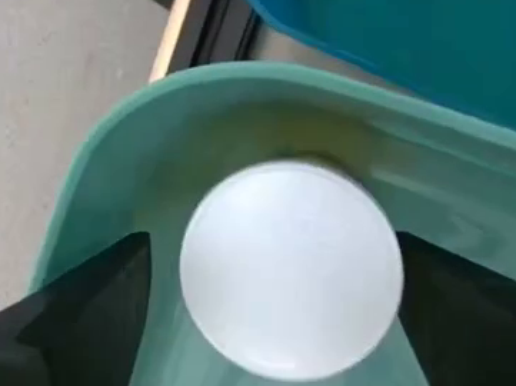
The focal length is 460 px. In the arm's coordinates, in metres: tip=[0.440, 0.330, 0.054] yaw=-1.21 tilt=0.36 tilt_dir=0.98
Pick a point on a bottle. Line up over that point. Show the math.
Bottle: pixel (290, 269)
Where the gripper would land: (272, 255)
Error right in the picture ≈ 0.006 m
Error up in the picture ≈ 0.002 m
Picture right, in the arm's axes = (cos(yaw), sin(yaw)) = (cos(-1.21), sin(-1.21)) = (0.353, -0.936)
Picture up, in the arm's axes = (-sin(yaw), cos(yaw)) = (0.936, 0.353)
Move = error right · picture right + error up · picture up = 0.006 · (0.353, -0.936) + 0.002 · (0.936, 0.353) = (0.004, -0.005) m
New position = tip + move = (0.440, 0.330) + (0.004, -0.005) = (0.444, 0.325) m
Length of the move = √(0.004² + (-0.005)²) = 0.006 m
Lined up before moving (within 0.02 m)? 0.006 < 0.02, so yes
